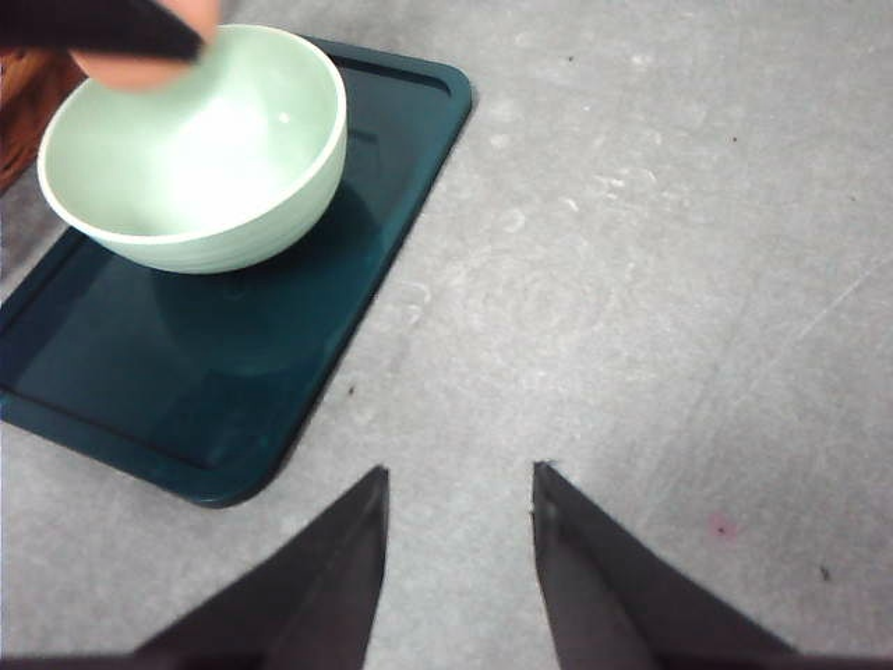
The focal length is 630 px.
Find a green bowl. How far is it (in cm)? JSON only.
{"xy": [200, 175], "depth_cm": 32.5}
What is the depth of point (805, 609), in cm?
22.2
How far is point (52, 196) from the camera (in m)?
0.26
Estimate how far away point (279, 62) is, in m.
0.31
